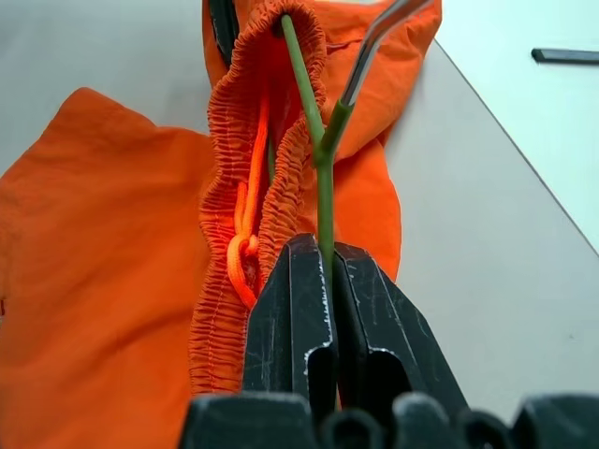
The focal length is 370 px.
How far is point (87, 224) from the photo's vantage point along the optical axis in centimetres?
21.6

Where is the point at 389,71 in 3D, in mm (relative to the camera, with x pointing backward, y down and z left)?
(-275, -112, -71)

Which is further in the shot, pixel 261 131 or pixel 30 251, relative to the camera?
pixel 30 251

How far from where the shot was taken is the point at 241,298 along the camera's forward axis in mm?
124

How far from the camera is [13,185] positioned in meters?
0.22

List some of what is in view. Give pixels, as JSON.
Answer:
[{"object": "wire hanger", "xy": [324, 202]}]

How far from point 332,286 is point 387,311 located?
0.01 meters

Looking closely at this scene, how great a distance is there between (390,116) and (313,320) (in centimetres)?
24.0

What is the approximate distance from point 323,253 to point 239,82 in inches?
3.42

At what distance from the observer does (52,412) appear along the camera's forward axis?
171 millimetres

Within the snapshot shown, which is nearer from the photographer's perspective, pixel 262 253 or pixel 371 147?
pixel 262 253

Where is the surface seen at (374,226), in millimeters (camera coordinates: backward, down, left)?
(-237, 3, -51)

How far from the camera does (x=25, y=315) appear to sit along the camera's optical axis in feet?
0.62

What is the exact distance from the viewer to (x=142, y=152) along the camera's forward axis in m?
0.24

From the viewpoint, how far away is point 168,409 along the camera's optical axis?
17.7 cm

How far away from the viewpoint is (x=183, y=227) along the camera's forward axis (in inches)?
8.83

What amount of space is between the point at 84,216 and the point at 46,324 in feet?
0.21

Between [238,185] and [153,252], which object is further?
[153,252]
